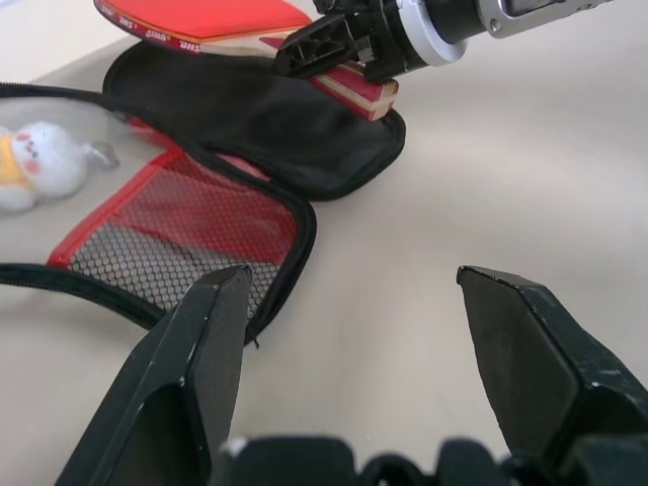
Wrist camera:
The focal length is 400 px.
Given the case at (x=253, y=120) and the point at (x=223, y=206), the farther one from the lens is the case at (x=253, y=120).
The picture puts the point at (x=370, y=69) at a depth of 0.217 m.
The point at (x=189, y=171) is more remote from the camera than the point at (x=585, y=347) by 0.180 m.
